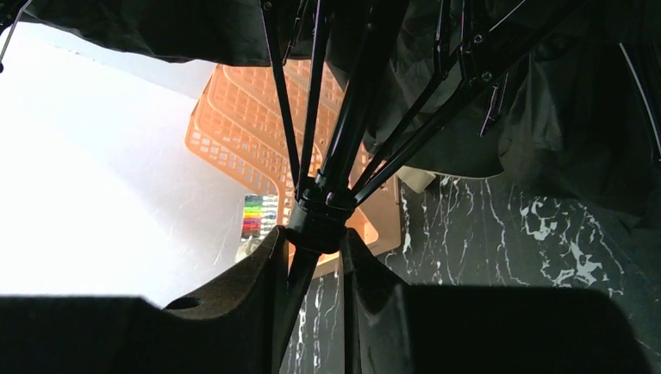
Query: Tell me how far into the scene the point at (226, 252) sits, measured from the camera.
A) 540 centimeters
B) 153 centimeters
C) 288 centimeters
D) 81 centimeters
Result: D
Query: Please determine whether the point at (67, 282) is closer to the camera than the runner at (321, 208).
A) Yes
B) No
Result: B
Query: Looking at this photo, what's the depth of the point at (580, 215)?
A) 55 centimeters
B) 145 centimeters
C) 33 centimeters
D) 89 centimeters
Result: C
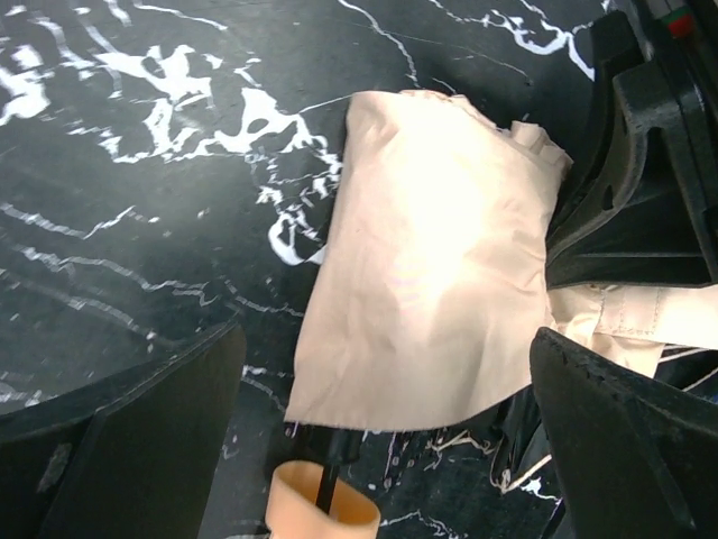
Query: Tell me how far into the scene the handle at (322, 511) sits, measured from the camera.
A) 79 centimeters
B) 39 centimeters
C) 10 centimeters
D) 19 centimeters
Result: D
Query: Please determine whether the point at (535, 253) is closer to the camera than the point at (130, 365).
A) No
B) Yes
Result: B
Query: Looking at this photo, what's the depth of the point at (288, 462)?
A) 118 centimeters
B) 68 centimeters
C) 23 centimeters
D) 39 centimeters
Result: C
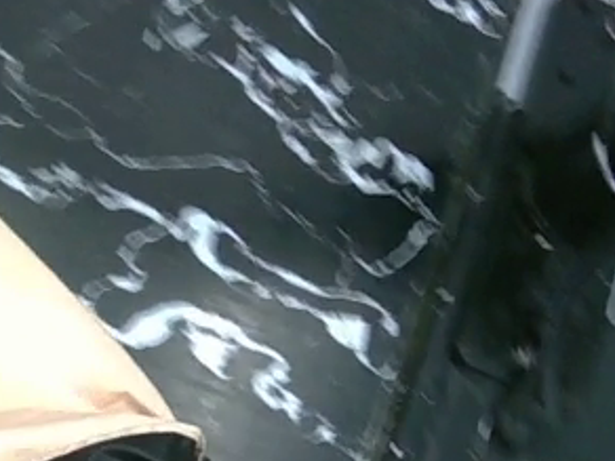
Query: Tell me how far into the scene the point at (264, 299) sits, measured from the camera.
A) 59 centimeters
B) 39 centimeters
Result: B
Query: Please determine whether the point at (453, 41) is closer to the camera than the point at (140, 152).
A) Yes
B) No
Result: B
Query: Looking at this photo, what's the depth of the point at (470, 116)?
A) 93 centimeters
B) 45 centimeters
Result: B
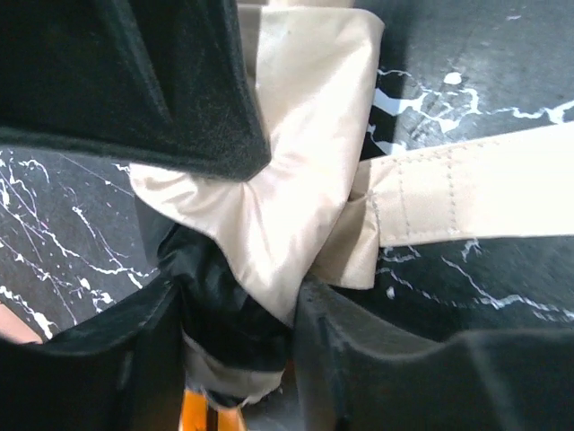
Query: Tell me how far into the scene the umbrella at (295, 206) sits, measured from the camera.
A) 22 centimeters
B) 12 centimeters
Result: B
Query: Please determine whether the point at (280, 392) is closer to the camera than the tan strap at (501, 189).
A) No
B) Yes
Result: A
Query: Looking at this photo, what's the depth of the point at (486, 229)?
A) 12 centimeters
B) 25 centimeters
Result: A
